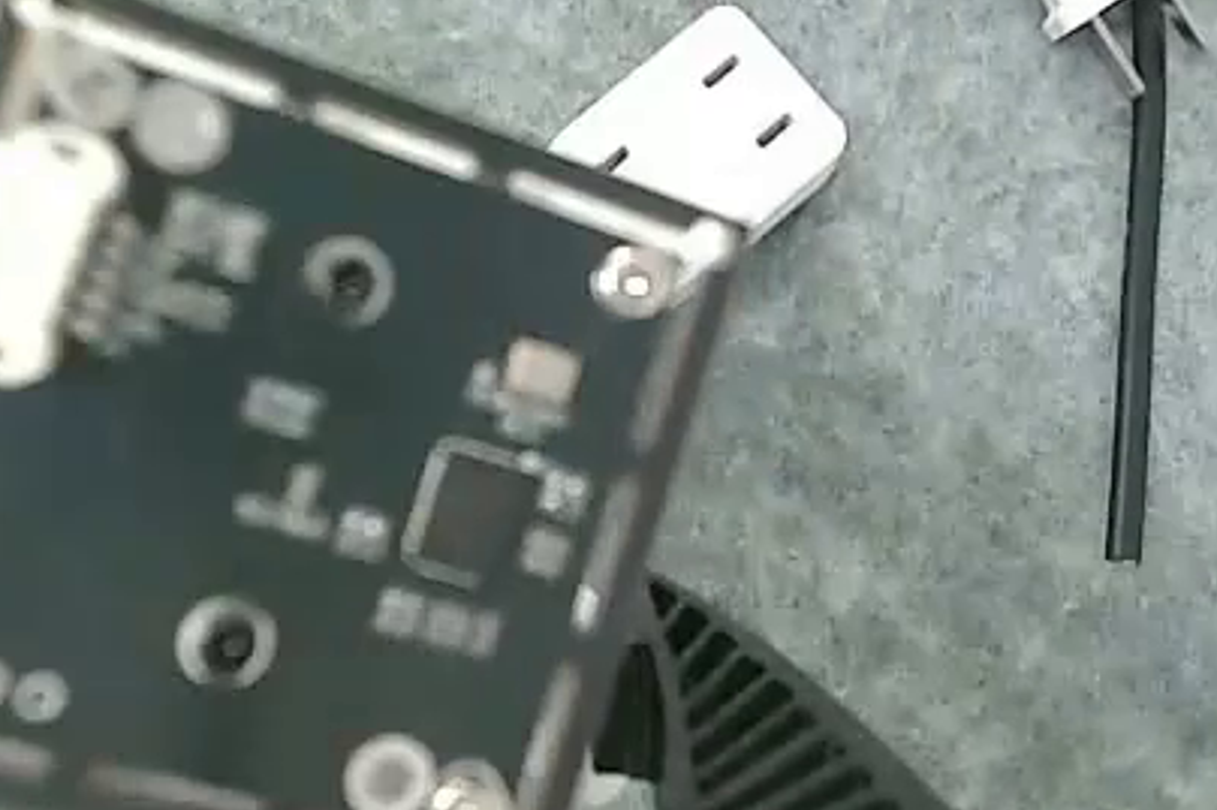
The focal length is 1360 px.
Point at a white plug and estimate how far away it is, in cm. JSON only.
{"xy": [715, 124], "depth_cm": 20.6}
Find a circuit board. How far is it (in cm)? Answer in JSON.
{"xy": [233, 525], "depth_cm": 8.2}
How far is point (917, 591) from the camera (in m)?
0.21
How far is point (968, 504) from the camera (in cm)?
21.6
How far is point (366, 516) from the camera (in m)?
0.08
